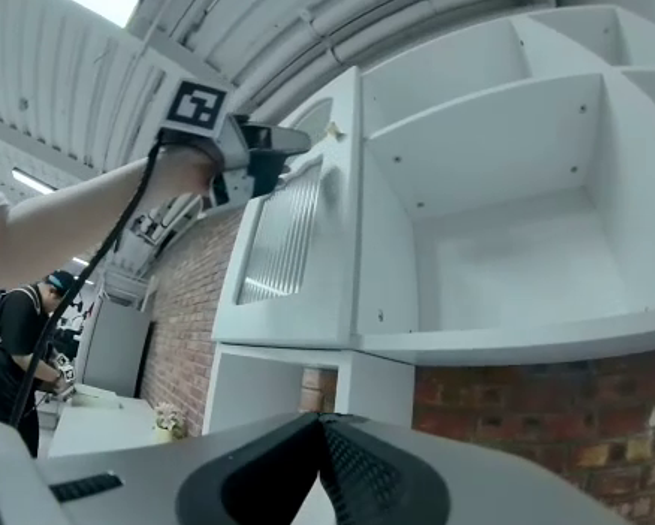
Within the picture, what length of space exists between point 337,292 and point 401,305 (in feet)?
0.54

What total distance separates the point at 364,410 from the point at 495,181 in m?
0.46

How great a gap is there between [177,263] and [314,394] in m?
2.13

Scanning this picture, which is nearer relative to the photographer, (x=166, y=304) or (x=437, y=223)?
(x=437, y=223)

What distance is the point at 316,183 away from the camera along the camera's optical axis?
1.230 feet

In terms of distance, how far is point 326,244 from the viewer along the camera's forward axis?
27.3cm

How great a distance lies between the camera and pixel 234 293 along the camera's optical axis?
15.03 inches

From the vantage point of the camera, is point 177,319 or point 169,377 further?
point 177,319

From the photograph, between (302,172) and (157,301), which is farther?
(157,301)

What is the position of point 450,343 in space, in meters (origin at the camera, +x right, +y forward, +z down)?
(0.101, 0.163, 0.063)

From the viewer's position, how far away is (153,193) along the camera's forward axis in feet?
0.73

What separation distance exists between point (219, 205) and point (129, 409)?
5.807 ft

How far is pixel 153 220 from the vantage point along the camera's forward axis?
2168 millimetres

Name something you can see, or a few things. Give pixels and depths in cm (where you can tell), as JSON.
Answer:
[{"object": "door", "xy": [289, 244], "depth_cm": 34.8}, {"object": "person", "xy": [11, 349]}]

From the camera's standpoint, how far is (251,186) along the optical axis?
0.891 feet

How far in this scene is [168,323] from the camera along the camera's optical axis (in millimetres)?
1564

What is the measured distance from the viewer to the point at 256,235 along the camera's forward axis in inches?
17.15

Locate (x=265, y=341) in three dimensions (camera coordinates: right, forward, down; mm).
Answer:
(-82, 277, 103)
